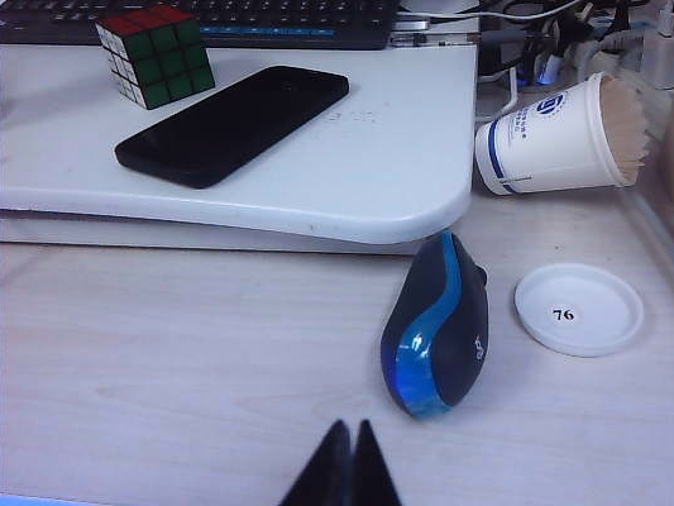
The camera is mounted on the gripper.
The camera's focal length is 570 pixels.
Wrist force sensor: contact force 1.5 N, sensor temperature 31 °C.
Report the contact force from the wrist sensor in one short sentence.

The contact force is 1.5 N.

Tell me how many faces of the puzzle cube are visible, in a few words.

Three faces

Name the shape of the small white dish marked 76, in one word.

Round

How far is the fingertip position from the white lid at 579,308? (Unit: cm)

My estimate: 26 cm.

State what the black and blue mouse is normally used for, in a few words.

Moving a computer's cursor

